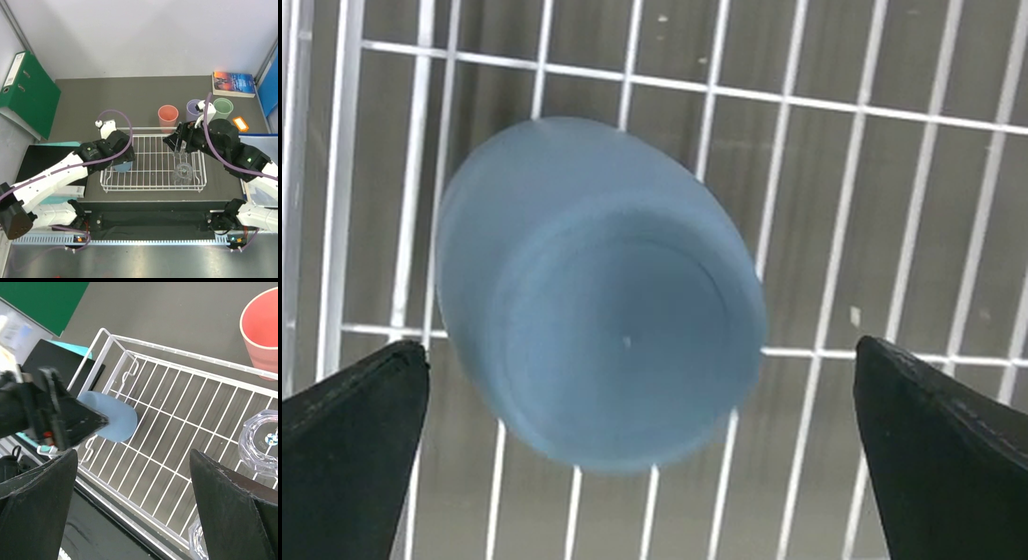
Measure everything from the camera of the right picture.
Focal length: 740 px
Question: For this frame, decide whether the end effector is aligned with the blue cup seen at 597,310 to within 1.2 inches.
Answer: Yes.

